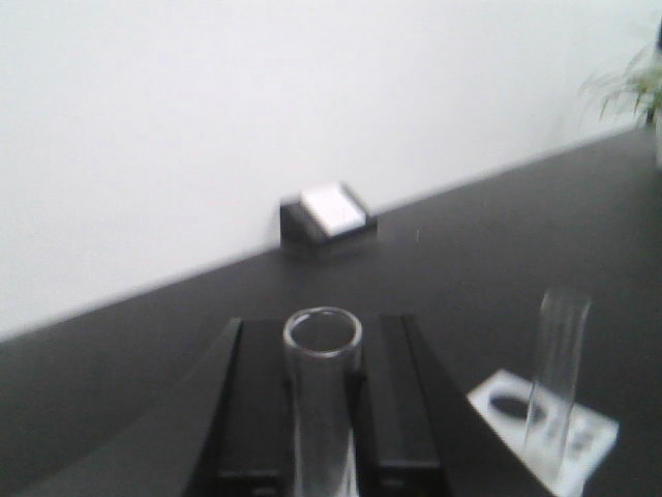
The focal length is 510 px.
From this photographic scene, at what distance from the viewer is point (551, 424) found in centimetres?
28.4

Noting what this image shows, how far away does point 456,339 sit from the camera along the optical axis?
553mm

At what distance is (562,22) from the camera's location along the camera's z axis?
137.8cm

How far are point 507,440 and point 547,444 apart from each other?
0.020 m

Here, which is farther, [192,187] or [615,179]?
[615,179]

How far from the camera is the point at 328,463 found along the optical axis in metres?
0.109

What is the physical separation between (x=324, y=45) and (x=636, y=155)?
111.9 cm

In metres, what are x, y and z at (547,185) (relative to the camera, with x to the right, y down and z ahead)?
(0.524, -0.095, 1.182)

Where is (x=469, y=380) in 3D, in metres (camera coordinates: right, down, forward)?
(0.140, 0.144, 0.482)

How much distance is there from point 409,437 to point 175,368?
1.551 ft

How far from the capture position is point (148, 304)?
0.648 metres

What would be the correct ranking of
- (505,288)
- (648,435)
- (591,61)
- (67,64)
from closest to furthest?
(648,435) → (67,64) → (505,288) → (591,61)

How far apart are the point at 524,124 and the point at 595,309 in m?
0.869

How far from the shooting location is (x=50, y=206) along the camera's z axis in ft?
1.953

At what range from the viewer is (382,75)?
3.091 ft

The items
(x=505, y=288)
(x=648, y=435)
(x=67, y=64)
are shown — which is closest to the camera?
(x=648, y=435)

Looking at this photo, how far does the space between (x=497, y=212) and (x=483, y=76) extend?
0.367m

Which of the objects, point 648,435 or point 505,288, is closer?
point 648,435

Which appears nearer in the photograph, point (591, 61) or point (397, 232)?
point (397, 232)

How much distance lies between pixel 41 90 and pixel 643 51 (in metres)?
1.859

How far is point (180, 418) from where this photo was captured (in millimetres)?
78

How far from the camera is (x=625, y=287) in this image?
26.19 inches

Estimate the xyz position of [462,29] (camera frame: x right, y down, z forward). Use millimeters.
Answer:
(300, -414, 1078)
